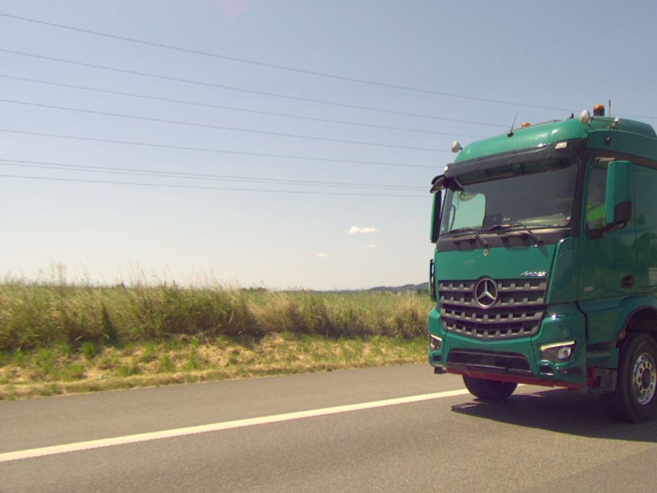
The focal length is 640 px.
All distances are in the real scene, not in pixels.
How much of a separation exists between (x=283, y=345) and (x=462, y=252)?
7.70 meters

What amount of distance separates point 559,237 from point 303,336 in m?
9.63

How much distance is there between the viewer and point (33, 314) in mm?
12878

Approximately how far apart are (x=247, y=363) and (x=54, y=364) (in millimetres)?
3787

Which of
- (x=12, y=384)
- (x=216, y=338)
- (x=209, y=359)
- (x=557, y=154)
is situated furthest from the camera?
(x=216, y=338)

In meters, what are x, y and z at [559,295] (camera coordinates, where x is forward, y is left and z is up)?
(7.03, -2.60, -0.53)

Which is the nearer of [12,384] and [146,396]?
[146,396]

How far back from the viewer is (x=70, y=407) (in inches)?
334

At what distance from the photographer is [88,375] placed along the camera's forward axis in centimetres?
1198

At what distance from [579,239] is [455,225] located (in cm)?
204

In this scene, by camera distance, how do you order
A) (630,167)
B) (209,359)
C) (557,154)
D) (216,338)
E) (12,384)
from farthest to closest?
(216,338) → (209,359) → (12,384) → (557,154) → (630,167)

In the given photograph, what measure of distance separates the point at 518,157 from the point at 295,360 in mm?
7696

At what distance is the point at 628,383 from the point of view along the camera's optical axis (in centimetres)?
714

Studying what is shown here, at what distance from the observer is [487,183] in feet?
29.4

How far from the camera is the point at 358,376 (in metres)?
11.6

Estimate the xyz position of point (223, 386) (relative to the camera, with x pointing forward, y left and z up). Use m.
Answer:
(10.43, 1.70, -2.20)

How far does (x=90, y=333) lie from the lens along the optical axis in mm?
13061

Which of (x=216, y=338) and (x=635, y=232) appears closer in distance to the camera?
(x=635, y=232)

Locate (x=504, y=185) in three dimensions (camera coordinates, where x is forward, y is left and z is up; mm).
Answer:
(9351, -2603, 856)

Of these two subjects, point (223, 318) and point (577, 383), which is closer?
point (577, 383)

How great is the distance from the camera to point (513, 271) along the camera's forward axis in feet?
24.7

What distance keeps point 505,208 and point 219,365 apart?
6.94m

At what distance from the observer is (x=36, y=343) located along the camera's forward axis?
12475 millimetres
